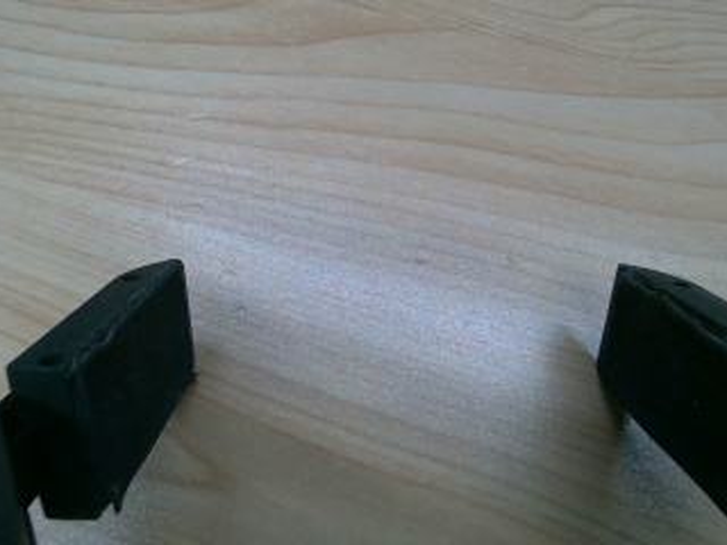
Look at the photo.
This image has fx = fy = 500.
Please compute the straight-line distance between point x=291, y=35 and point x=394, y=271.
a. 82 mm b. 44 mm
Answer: a.
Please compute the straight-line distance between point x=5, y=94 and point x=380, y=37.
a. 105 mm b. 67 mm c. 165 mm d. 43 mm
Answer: a.
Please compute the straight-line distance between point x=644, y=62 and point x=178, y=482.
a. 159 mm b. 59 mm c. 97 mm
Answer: a.
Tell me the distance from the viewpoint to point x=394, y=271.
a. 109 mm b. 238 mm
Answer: a.
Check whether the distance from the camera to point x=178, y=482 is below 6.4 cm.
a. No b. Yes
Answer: a.
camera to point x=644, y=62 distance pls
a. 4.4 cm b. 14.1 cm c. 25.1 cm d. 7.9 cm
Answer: b.
